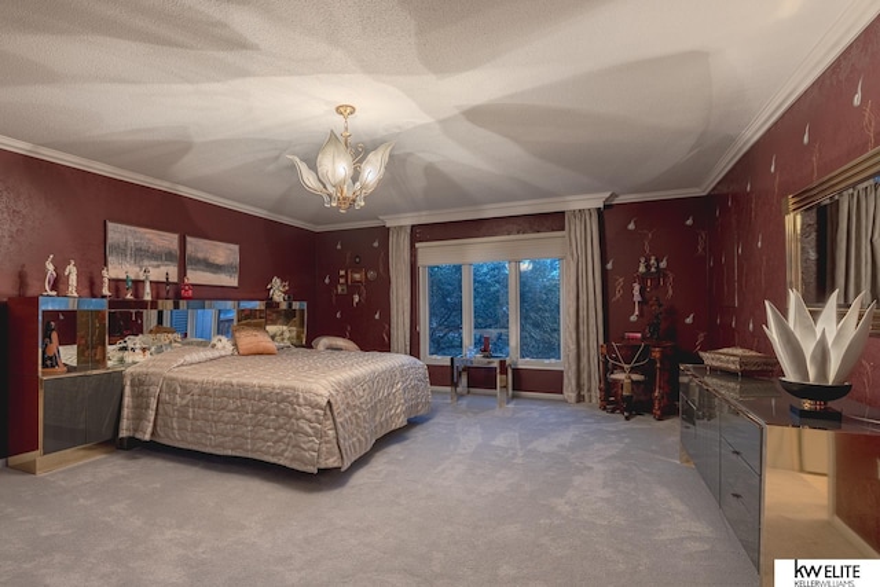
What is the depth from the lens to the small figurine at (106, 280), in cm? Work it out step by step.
Edges: (106, 266), (105, 297)
Real size across the view ≈ 28.1 cm
Size in the image = √((106 - 105)² + (297 - 266)²) = 31 px
Focal length ≈ 440 px
Distance = focal length · real size / size in the image = 440 · 28.1 / 31 = 398.8 cm
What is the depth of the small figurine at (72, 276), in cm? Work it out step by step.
Edges: (70, 259), (71, 296)
Real size across the view ≈ 31.8 cm
Size in the image = √((71 - 70)² + (296 - 259)²) = 37 px
Distance = focal length · real size / size in the image = 440 · 31.8 / 37 = 378.2 cm
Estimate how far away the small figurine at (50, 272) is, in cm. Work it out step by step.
Edges: (51, 254), (49, 295)
Real size across the view ≈ 34.2 cm
Size in the image = √((51 - 49)² + (295 - 254)²) = 41 px
Distance = focal length · real size / size in the image = 440 · 34.2 / 41 = 367.0 cm
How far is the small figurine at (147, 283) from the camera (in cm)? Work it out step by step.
Edges: (147, 267), (147, 300)
Real size across the view ≈ 33.9 cm
Size in the image = 300 - 267 = 33 px
Distance = focal length · real size / size in the image = 440 · 33.9 / 33 = 452.0 cm
